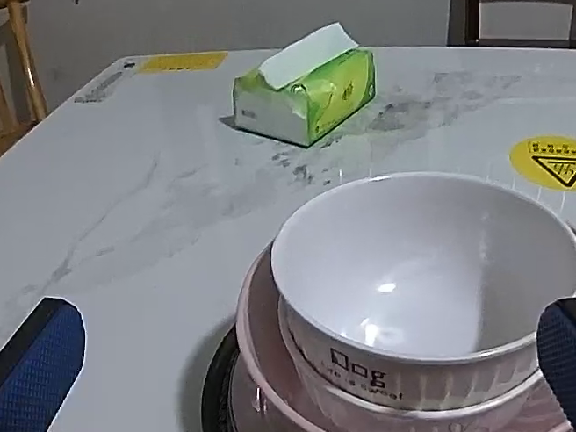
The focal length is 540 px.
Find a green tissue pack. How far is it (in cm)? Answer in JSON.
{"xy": [303, 95], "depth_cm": 50.3}
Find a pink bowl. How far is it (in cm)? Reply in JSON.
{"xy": [384, 415], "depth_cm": 15.1}
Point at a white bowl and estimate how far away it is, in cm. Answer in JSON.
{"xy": [428, 253], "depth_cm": 23.4}
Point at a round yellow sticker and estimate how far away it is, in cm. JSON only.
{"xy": [559, 162], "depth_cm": 45.5}
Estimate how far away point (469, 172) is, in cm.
45.5
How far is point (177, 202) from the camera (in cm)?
45.4
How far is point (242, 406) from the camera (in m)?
0.23
